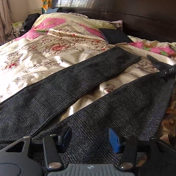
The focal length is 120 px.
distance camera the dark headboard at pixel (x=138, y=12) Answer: Roughly 711 millimeters.
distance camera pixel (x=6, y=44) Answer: Roughly 897 millimeters.
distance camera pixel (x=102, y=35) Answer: Roughly 681 millimeters.
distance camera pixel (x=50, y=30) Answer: Roughly 769 millimeters.
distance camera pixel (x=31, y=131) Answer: Roughly 233 millimeters.
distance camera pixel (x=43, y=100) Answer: Roughly 307 millimeters.
